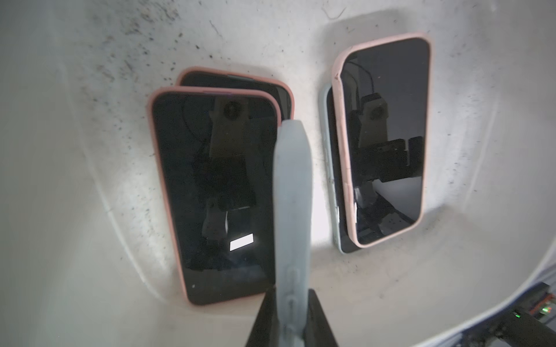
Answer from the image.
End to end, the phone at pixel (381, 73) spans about 15.1 cm.
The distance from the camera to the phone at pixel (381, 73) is 13.2 cm.
